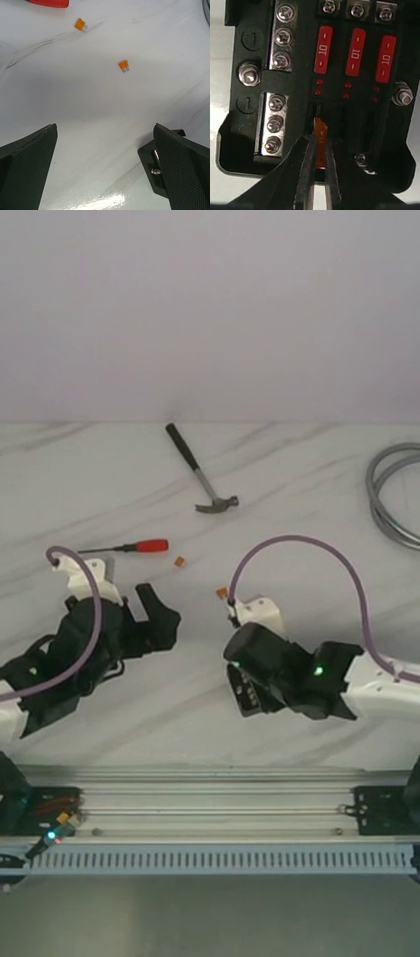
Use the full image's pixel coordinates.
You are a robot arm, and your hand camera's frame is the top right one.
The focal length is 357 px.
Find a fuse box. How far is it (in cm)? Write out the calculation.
Location: (241, 128)
Endpoints: (231, 73), (415, 98)
Span in the image = √((415 − 231)² + (98 − 73)²) = 186 px
Physical span ≈ 8.3 cm
Depth = focal length × physical span / span in the image = 357 × 8.3 / 186 = 15.9 cm
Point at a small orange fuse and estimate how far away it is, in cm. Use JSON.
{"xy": [322, 130], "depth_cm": 15.4}
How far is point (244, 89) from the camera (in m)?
0.16
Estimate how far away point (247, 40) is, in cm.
15.4
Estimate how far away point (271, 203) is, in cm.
7.9
